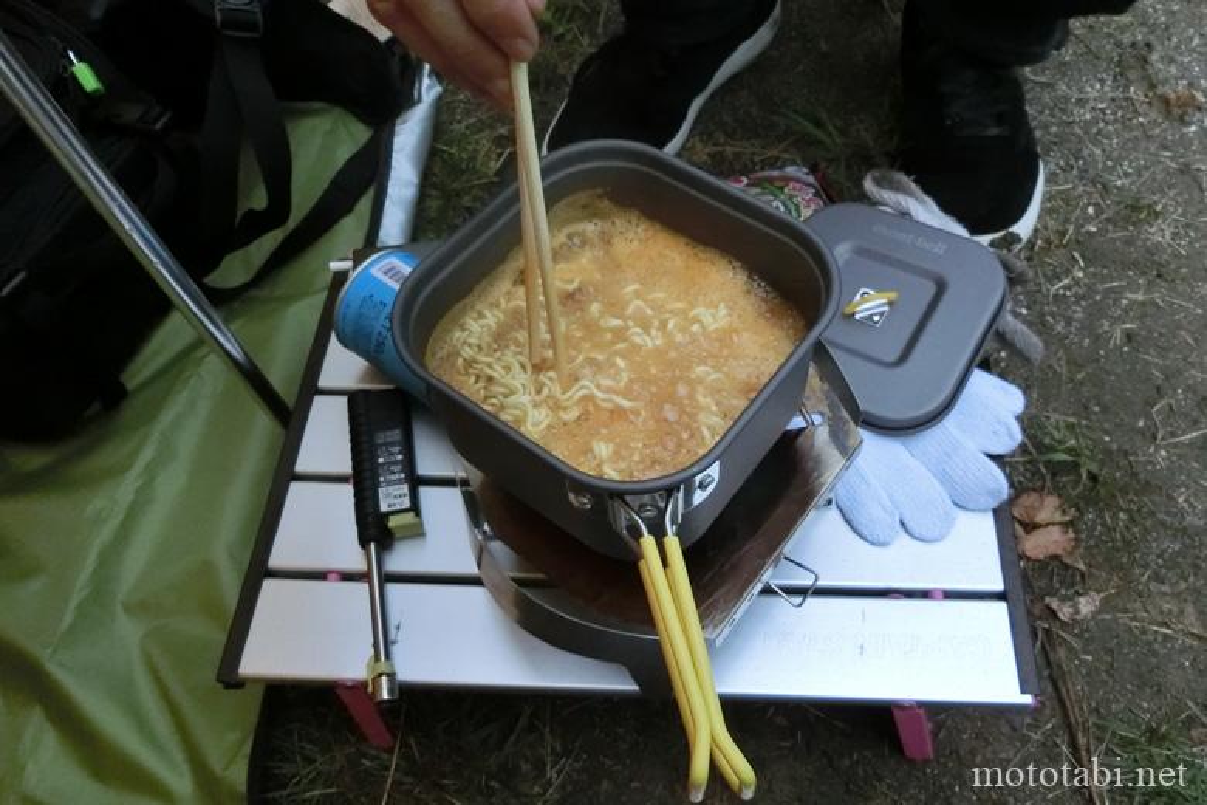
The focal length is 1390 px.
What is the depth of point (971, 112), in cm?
84.4
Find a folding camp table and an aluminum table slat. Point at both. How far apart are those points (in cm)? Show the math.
Folding camp table: pixel (472, 643), depth: about 65.6 cm
Aluminum table slat: pixel (741, 666), depth: about 64.2 cm
Gap across the image: about 12.6 cm
Depth gap = 65.6 - 64.2 = 1.4 cm
Total distance = sqrt(gap across the image^2 + depth gap^2) = sqrt(12.6^2 + 1.4^2) = 12.7 cm
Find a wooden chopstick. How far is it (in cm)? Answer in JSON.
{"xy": [536, 217], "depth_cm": 53.9}
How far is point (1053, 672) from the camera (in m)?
0.730
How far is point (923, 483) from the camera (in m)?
0.678
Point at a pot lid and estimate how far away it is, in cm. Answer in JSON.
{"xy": [907, 311], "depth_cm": 73.1}
